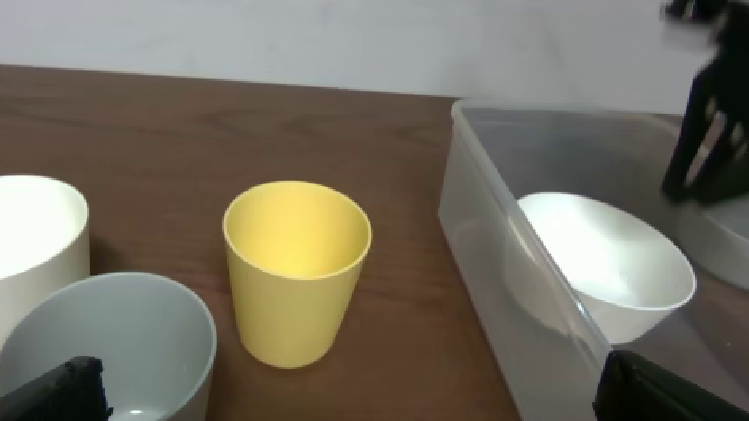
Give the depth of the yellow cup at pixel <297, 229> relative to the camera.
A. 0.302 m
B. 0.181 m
A. 0.302 m
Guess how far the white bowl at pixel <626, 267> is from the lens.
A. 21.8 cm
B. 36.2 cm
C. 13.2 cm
B. 36.2 cm
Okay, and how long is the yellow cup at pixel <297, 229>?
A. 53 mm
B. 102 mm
B. 102 mm
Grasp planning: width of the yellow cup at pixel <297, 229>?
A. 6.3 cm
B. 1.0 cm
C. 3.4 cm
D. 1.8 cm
A. 6.3 cm
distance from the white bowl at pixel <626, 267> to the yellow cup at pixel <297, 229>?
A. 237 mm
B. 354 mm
A. 237 mm
